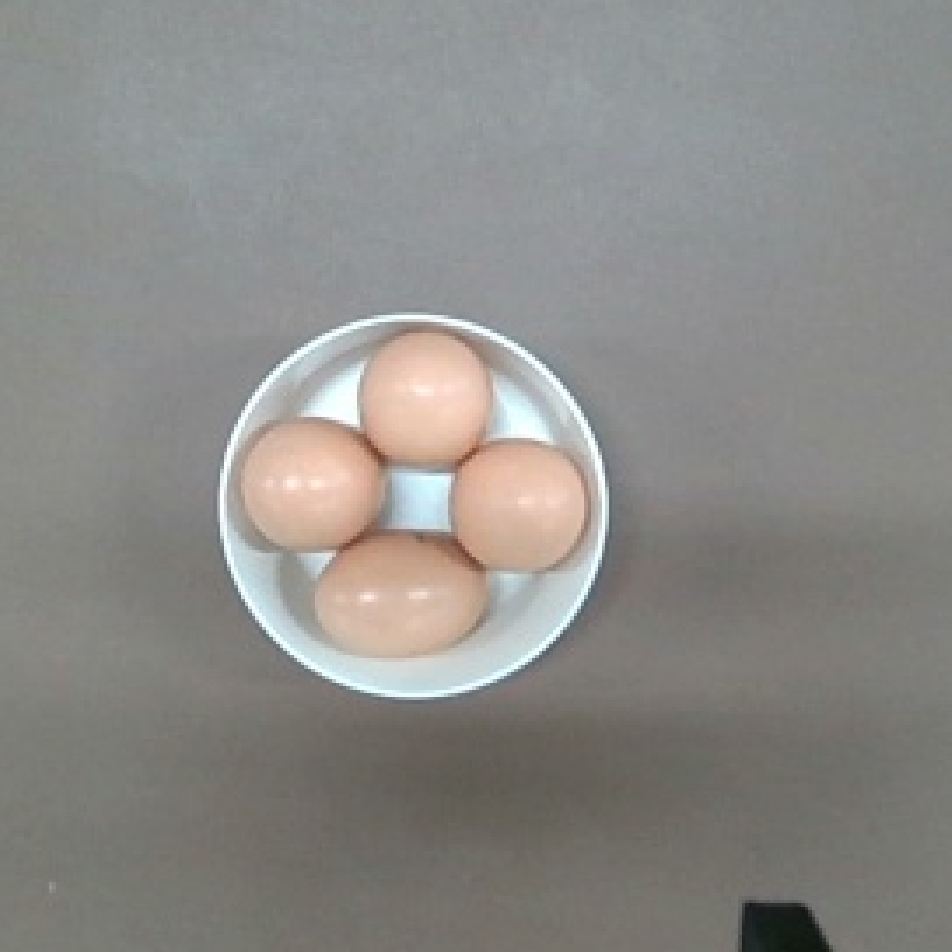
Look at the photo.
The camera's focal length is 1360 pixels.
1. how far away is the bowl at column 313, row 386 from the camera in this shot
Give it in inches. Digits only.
17
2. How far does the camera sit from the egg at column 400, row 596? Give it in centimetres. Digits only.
42
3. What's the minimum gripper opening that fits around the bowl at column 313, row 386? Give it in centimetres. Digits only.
12
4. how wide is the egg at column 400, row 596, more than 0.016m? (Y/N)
Y
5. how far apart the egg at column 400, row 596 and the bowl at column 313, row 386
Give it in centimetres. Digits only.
7
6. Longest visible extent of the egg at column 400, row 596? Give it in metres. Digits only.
0.05
